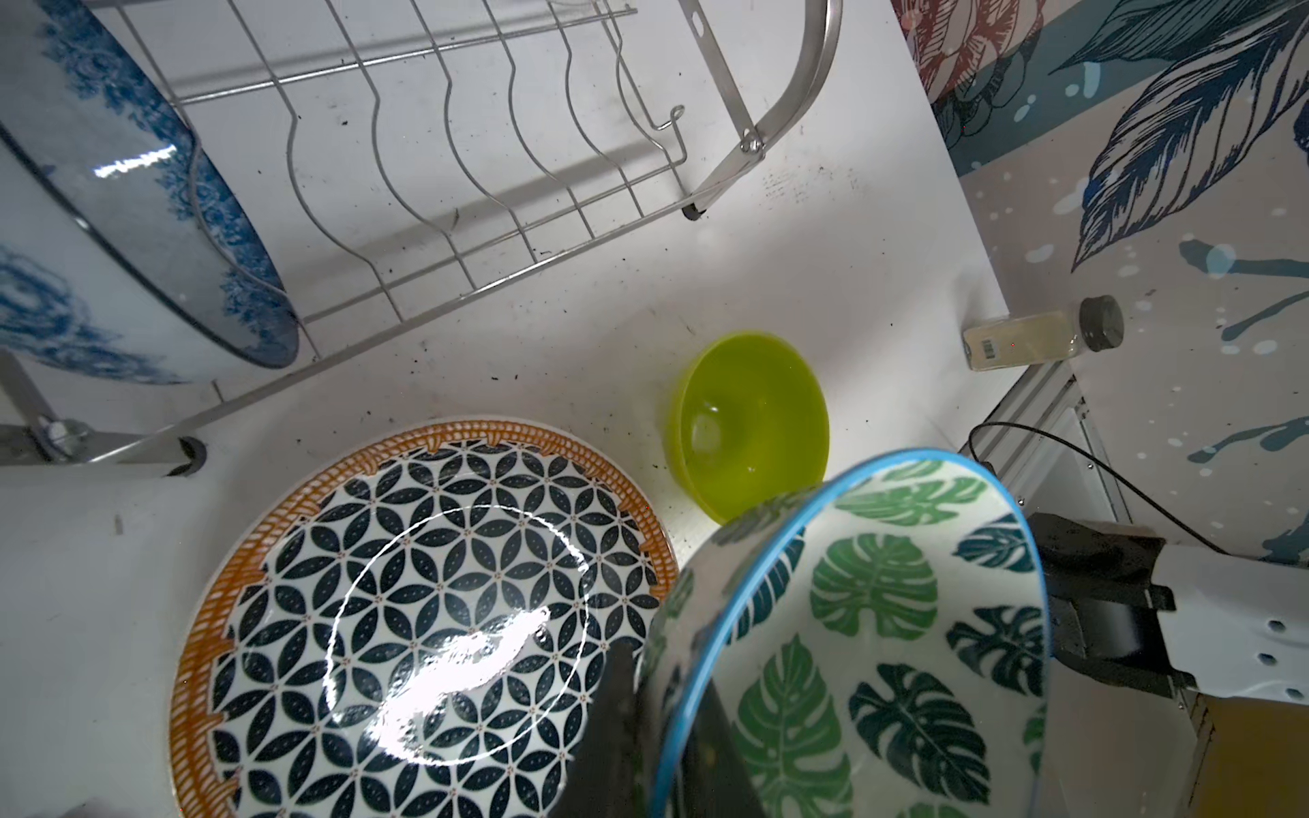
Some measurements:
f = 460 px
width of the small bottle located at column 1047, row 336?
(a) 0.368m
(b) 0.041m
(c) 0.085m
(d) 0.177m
(b)
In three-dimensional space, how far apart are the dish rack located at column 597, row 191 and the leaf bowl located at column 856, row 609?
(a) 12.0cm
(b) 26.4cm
(b)
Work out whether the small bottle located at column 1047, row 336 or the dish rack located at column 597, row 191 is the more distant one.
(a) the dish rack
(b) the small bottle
(b)
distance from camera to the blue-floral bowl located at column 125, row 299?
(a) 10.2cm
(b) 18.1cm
(a)
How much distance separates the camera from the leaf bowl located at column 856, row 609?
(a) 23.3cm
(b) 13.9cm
(b)
